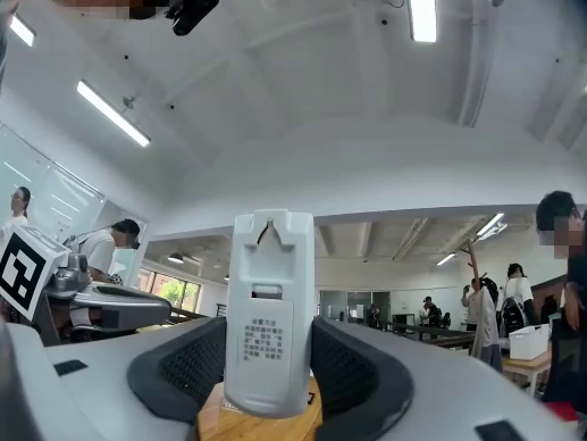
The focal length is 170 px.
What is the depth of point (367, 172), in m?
1.738
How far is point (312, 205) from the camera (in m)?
1.846
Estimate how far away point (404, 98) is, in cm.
157.7
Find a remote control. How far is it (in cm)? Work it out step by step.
Position in the image: (269, 324)
Edge pixels: (227, 310), (314, 315)
Size in pixels = sqrt((314 - 227)^2 + (315 - 310)^2) = 87 px
True size ≈ 4.8 cm
Depth = focal length * true size / size in pixels = 170 * 4.8 / 87 = 9.4 cm
